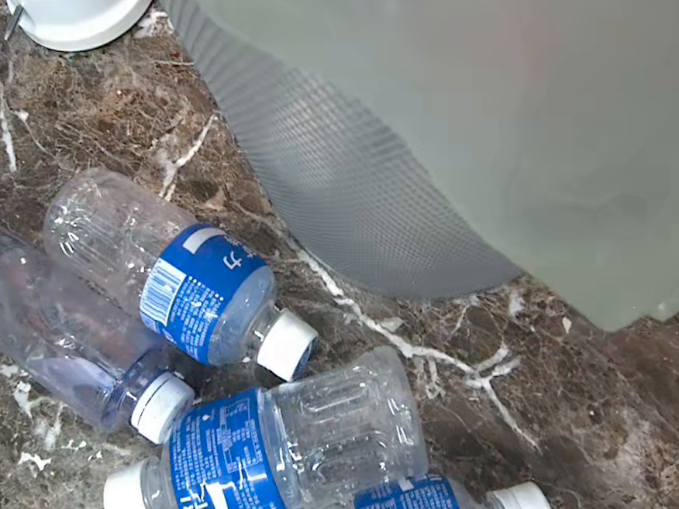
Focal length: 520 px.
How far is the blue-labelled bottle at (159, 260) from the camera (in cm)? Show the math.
Actual size ~ 16.2 cm
Endpoints: (61, 191), (306, 363)
Size in pixels = sqrt((306 - 61)**2 + (363 - 191)**2) = 299 px
Depth = focal length * actual size / size in pixels = 520 * 16.2 / 299 = 28.2 cm
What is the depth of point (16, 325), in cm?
28.1
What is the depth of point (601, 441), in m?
0.29
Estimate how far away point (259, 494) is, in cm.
24.1
